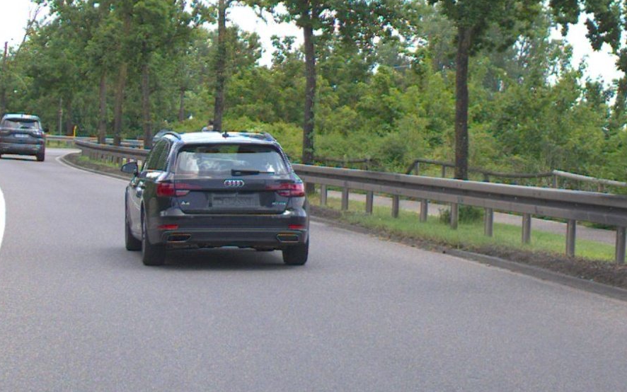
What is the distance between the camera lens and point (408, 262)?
27574 mm

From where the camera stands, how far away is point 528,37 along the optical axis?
3799cm

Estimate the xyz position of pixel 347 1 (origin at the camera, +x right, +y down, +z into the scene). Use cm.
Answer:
(66, -373, 4673)

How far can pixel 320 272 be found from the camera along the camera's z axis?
25.6m

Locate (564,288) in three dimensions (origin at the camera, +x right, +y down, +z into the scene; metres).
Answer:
(2.42, 0.88, 23.55)

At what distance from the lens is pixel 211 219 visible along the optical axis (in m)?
24.7

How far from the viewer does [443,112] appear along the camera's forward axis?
197 feet

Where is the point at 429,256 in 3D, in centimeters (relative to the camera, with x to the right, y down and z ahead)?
(136, 70, 2862)

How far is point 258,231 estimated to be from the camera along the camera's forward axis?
2459 cm

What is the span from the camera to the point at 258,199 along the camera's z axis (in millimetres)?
24577

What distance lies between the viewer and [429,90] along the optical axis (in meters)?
66.8

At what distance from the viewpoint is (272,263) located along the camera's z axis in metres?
26.9
